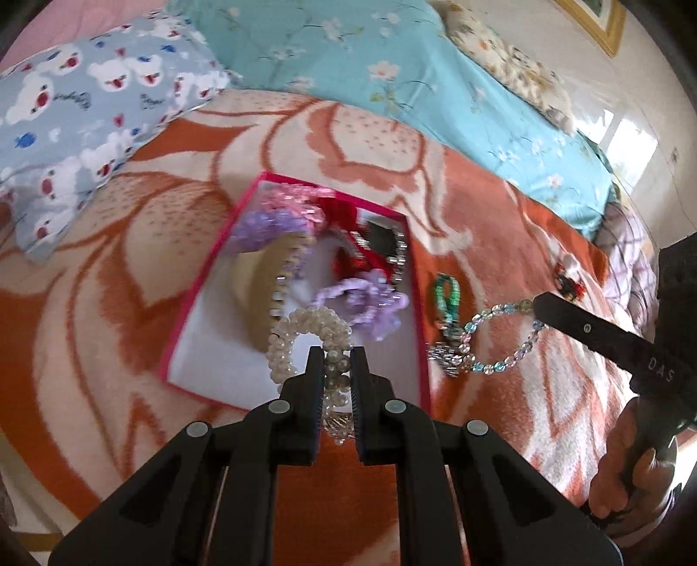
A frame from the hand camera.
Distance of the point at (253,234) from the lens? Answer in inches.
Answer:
9.8 inches from the camera.
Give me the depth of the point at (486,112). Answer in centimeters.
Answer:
Estimated at 46.6 centimeters.
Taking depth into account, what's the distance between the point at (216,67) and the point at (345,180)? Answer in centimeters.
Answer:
I'd say 39.8 centimeters.
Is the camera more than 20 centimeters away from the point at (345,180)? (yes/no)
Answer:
yes
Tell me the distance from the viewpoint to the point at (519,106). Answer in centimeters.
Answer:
That's 44.5 centimeters.
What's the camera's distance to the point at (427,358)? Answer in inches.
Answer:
9.0 inches or so.
